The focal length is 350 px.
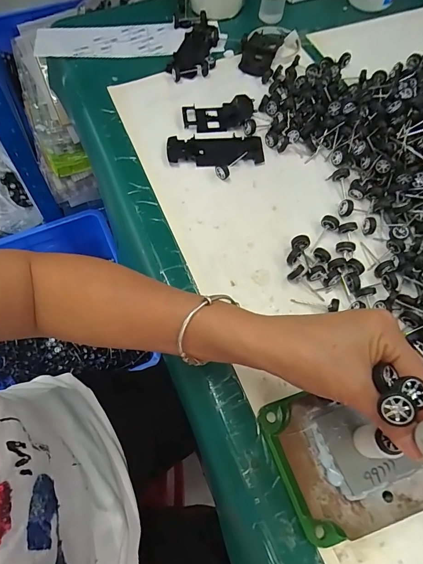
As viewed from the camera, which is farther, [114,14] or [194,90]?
[114,14]

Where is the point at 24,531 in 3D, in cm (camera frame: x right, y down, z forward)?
(-11.5, 15.3, 19.8)

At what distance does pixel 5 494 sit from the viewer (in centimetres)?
19.5

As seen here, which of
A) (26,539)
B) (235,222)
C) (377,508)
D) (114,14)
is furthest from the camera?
(114,14)

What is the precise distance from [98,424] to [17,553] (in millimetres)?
242

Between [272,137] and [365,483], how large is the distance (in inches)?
16.03

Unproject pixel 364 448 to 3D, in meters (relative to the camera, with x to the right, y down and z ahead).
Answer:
(0.120, 0.134, 0.290)

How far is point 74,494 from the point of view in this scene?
1.016 ft

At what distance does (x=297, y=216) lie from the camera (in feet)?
1.46

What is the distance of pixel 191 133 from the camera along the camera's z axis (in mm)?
493

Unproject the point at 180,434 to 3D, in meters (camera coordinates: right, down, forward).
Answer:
(-0.051, 0.244, 0.549)

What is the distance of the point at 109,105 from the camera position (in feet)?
1.70

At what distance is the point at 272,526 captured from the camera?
0.30 meters

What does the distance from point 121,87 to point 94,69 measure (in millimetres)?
59

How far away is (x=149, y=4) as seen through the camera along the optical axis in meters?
0.61

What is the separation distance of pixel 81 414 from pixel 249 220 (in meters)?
0.31

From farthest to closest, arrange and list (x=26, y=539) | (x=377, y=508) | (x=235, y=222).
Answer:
(x=235, y=222) → (x=377, y=508) → (x=26, y=539)

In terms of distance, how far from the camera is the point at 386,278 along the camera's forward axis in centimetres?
40.5

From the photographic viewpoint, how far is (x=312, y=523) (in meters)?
0.29

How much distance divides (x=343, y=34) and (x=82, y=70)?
42.3 cm

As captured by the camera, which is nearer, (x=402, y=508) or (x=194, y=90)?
(x=402, y=508)

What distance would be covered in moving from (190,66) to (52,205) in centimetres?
57.0

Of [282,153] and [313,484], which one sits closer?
[313,484]
